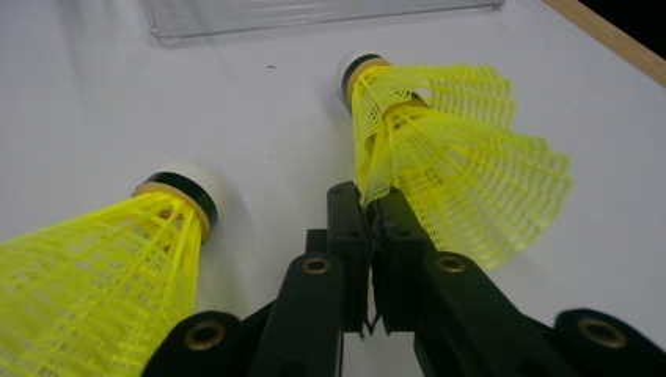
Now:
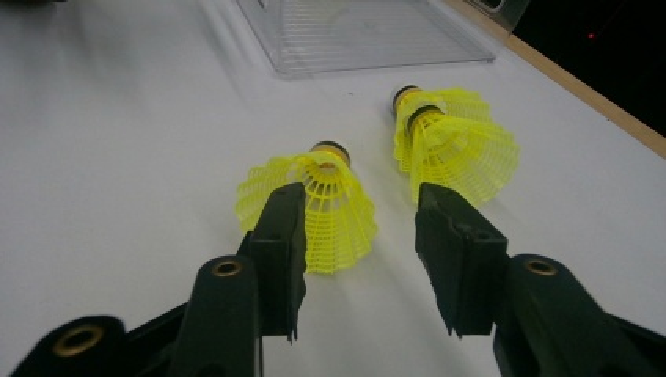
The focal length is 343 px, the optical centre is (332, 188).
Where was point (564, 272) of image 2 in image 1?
on the gripper
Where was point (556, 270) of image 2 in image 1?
on the gripper
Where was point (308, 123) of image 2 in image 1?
[186, 120]
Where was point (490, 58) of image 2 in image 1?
[497, 4]
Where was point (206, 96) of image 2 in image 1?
[17, 79]
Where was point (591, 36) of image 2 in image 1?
out of view
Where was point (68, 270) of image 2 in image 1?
out of view
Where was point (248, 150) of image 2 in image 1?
[63, 177]
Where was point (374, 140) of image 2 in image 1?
[293, 146]
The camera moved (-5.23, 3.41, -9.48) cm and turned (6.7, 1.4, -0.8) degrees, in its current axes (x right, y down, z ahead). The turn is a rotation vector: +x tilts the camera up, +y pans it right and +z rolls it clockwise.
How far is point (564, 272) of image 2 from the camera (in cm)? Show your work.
Same point in image 1: it moves with the camera, so can't triangulate
Depth by eye ≈ 6.6 cm
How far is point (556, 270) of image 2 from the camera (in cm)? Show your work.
Same point in image 1: it moves with the camera, so can't triangulate
Depth by eye ≈ 6.6 cm
